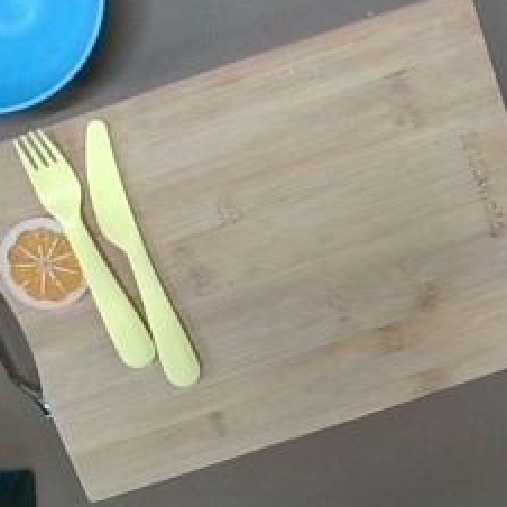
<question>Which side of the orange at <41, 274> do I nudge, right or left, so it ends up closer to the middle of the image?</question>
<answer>Left.</answer>
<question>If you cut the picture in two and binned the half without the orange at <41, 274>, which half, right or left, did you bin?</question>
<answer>Right.</answer>
